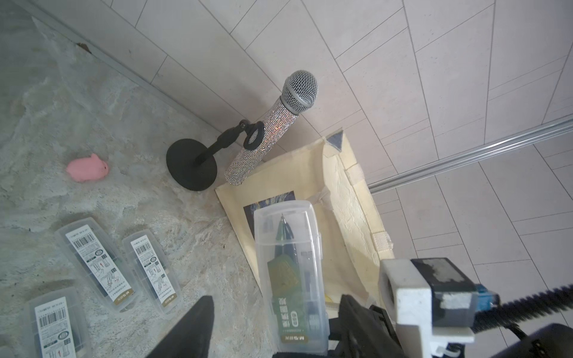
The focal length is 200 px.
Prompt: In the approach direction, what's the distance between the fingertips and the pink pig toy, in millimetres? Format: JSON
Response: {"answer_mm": 203}

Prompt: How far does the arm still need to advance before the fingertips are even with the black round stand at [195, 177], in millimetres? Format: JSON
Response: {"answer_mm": 330}

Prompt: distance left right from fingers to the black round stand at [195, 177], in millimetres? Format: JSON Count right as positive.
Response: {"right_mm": -176}

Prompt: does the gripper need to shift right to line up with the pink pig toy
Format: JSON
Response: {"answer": false}

